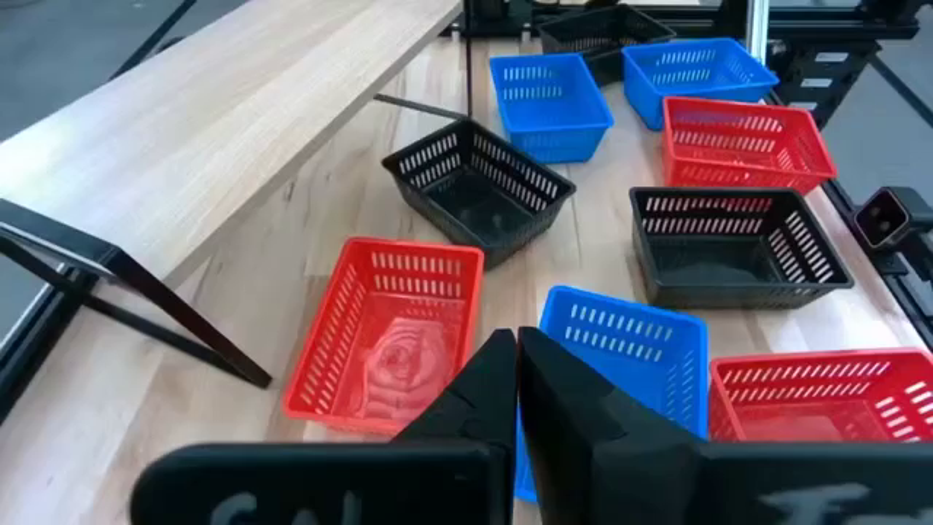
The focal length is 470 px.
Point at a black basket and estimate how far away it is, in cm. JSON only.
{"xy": [734, 248], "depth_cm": 46.8}
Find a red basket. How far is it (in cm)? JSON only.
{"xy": [387, 350], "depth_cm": 39.2}
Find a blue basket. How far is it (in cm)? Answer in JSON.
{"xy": [556, 114], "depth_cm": 61.6}
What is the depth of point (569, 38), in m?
0.74
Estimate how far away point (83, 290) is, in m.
0.41
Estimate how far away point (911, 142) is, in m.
1.83
